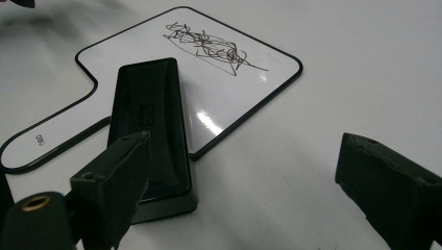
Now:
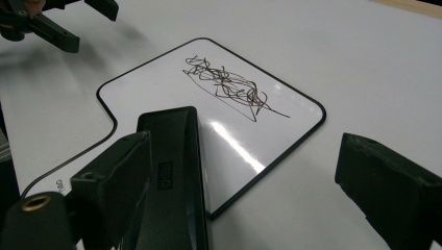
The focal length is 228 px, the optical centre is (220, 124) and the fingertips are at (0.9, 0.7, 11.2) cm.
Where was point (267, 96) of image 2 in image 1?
[246, 54]
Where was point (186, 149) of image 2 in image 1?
[166, 91]
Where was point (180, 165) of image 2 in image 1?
[162, 105]
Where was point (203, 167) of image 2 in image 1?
[185, 111]
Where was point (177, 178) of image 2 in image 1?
[158, 117]
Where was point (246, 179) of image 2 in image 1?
[228, 123]
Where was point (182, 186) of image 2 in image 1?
[164, 123]
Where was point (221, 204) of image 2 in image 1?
[203, 145]
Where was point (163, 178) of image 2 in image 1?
[144, 117]
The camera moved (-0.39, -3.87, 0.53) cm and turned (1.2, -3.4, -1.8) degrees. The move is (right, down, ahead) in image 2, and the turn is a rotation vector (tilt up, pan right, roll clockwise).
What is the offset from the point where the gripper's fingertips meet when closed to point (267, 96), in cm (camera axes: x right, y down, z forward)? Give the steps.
Same point in image 1: (246, 54)
Lens distortion: small
With the camera's turn undone = (246, 54) rotated by (-1.2, 3.4, 1.8) degrees = (262, 60)
Parallax in y = 60 - 96 = -36 px
Pixels from centre = 60 - 124 = -64 px
Depth = (focal length · move down - pixels from centre · move ahead) / parallax = (228 · (-3.87) - (-64) · 0.53) / (-36) = (-882.36 - (-33.92)) / (-36) = -848.44 / (-36) = 23.6 cm
Right of the camera = (x - centre x) · depth / focal length = (267 - 220) · 23.6 / 228 = 4.9 cm
Down from the camera = (y - centre y) · depth / focal length = (96 - 124) · 23.6 / 228 = -2.9 cm
Offset = (right, down, depth) - fingertips = (4.9, -2.9, 23.6) - (0.9, 0.7, 11.2) = (4.0, -3.6, 12.4) cm
Between the fingers? no
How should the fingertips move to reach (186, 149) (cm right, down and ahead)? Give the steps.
Same point in image 1: (166, 91)
Lens distortion: small
With the camera's turn undone = (166, 91) rotated by (-1.2, 3.4, 1.8) degrees = (181, 95)
Parallax in y = 95 - 149 = -54 px
Pixels from centre = 95 - 124 = -29 px
Depth = (focal length · move down - pixels from centre · move ahead) / parallax = (228 · (-3.87) - (-29) · 0.53) / (-54) = (-882.36 - (-15.37)) / (-54) = -866.99 / (-54) = 16.1 cm
Right of the camera = (x - centre x) · depth / focal length = (186 - 220) · 16.1 / 228 = -2.4 cm
Down from the camera = (y - centre y) · depth / focal length = (149 - 124) · 16.1 / 228 = 1.8 cm
Offset = (right, down, depth) - fingertips = (-2.4, 1.8, 16.1) - (0.9, 0.7, 11.2) = (-3.3, 1.1, 4.9) cm
Between the fingers? no
